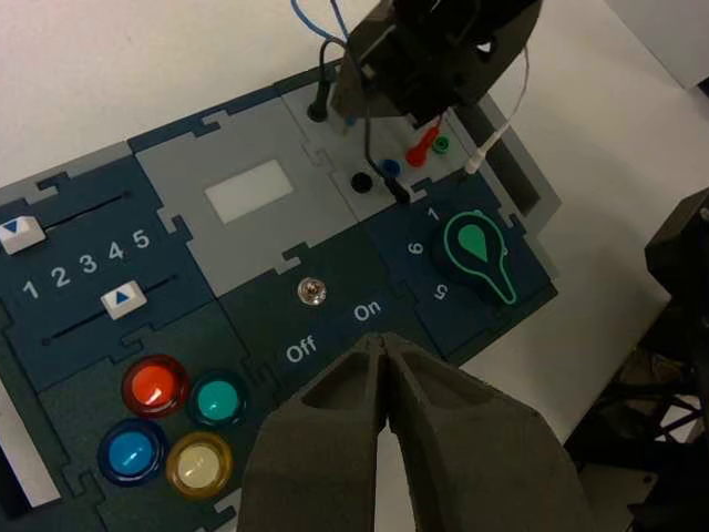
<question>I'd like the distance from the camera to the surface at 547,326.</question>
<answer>39.8 cm.</answer>
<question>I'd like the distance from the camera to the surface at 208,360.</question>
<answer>25.8 cm.</answer>
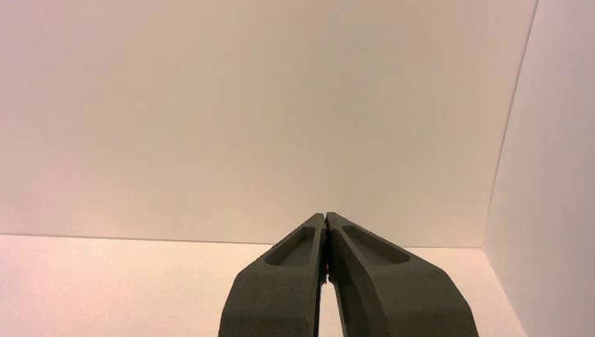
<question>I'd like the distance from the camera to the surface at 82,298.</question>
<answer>56.3 cm.</answer>
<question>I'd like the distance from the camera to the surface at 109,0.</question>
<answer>47.1 cm.</answer>
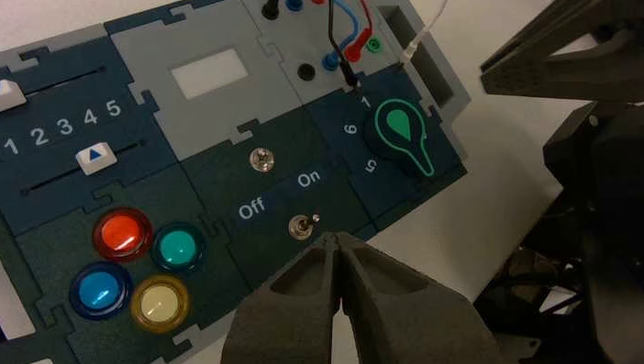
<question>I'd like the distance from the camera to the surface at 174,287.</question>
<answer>23.2 cm.</answer>
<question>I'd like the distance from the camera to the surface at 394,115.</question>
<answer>29.2 cm.</answer>
